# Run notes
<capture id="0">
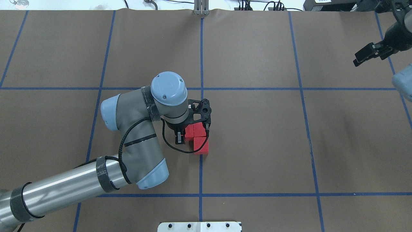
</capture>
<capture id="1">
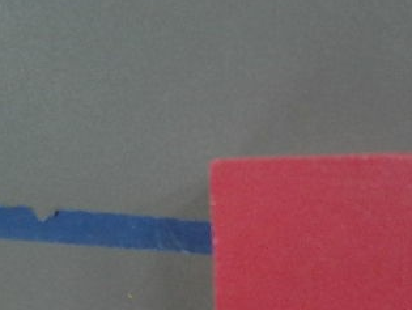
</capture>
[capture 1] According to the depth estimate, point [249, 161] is 0.130 m from the camera.
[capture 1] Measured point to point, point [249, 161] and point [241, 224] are 0.014 m apart.
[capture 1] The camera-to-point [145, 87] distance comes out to 0.183 m.
